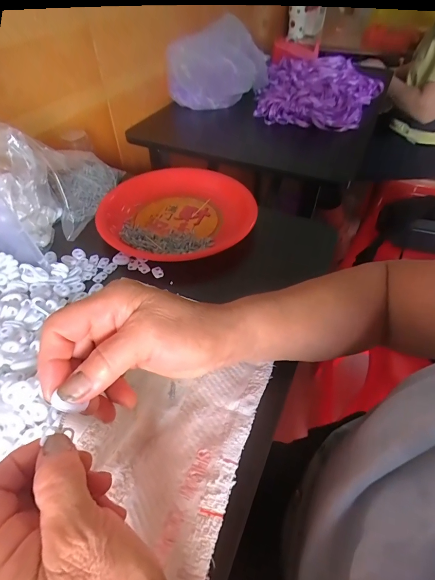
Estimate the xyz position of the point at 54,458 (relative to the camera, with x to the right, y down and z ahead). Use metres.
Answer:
(-0.084, 0.087, 0.168)

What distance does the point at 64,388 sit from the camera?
193mm

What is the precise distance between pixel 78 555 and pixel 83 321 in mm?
116

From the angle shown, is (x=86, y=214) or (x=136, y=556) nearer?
(x=136, y=556)

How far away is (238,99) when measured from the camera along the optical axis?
31.77 inches

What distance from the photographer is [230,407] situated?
29.1 cm

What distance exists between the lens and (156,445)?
272 millimetres

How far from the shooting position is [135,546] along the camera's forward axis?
16.0 centimetres

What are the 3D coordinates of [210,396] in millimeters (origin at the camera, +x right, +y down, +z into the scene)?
(-6, 99, 301)

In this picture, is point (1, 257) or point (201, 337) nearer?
point (201, 337)

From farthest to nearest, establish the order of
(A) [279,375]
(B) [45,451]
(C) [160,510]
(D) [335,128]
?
(D) [335,128] > (A) [279,375] > (C) [160,510] > (B) [45,451]

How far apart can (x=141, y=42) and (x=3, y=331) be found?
750 mm

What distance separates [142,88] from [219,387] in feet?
2.801

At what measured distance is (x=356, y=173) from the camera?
1054mm

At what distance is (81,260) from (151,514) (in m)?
0.308

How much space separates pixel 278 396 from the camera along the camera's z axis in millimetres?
321

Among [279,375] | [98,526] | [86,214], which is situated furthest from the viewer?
[86,214]

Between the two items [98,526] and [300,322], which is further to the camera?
[300,322]

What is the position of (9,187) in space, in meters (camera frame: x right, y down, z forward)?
(-0.239, -0.117, 0.372)

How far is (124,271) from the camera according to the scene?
423mm

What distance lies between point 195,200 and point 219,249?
0.130 metres

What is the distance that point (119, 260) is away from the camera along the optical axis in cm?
43.3

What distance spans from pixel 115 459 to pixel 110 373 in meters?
0.104
